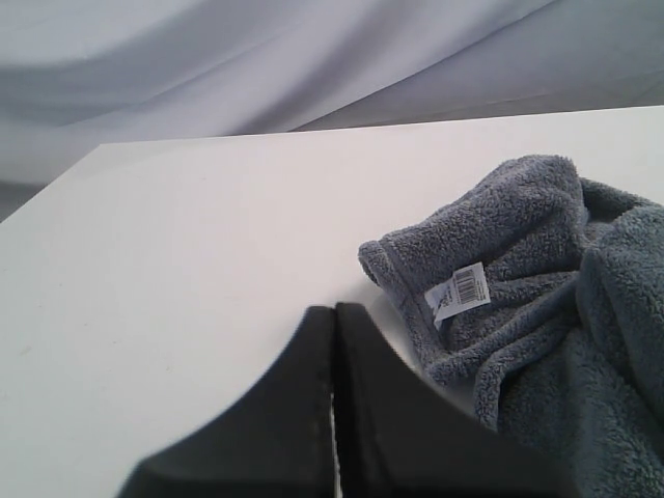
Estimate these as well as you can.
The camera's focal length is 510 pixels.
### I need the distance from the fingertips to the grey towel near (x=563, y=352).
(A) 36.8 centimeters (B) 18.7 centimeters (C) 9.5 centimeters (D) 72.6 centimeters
(B)

